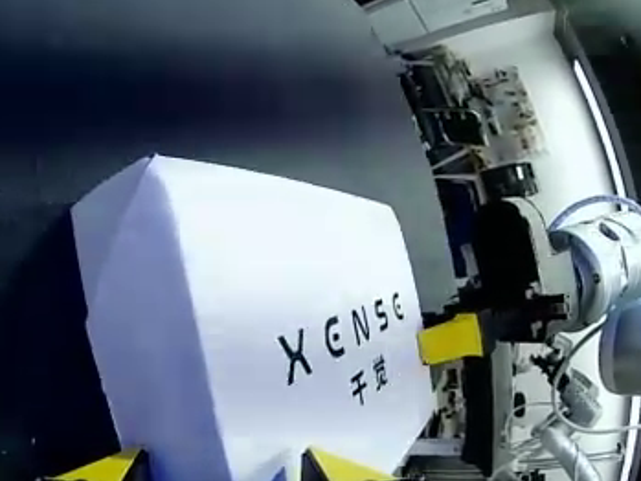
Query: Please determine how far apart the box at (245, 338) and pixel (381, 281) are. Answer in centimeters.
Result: 10.7 centimeters
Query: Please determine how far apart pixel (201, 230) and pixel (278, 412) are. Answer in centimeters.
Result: 5.7 centimeters
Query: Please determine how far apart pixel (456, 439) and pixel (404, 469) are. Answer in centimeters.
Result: 37.1 centimeters
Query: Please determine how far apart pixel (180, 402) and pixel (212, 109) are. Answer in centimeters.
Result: 14.8 centimeters
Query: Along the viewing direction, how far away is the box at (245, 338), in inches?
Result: 4.0 inches
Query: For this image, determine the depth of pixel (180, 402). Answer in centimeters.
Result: 8.8 centimeters
